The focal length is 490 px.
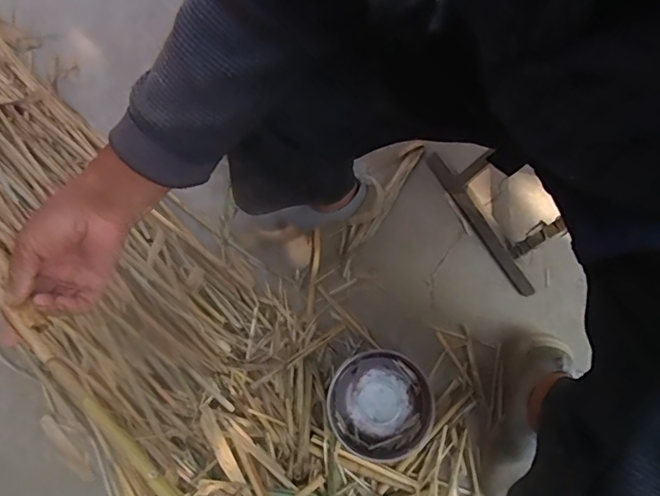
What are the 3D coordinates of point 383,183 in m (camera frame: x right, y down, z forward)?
(0.096, -0.118, 0.895)

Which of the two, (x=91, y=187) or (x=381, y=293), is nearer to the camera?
(x=91, y=187)

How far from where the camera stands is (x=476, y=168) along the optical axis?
0.833m

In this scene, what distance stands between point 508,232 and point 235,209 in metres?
0.488

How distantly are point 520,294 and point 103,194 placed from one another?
0.679 metres

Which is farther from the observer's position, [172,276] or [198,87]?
[172,276]

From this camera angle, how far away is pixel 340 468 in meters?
0.769

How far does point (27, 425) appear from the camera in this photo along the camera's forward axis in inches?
31.97

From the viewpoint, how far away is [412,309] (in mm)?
864

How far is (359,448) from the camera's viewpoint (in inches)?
30.12

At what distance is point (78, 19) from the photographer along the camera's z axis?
1.056m

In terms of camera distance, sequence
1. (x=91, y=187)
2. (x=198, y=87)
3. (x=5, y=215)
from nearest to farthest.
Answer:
(x=198, y=87)
(x=91, y=187)
(x=5, y=215)

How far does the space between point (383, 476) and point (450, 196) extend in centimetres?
48.6

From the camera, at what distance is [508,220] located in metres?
0.873

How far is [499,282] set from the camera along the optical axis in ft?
2.789

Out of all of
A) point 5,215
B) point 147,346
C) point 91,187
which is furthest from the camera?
point 5,215

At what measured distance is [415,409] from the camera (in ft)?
2.569

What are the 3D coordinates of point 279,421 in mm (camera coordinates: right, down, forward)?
(-79, 271, 772)

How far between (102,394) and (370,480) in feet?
1.476

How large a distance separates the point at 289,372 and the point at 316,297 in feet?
0.440

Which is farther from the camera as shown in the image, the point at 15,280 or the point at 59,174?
the point at 59,174

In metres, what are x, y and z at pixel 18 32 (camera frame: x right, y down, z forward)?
(-0.652, -0.450, 1.035)

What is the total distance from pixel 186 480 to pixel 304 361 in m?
0.251
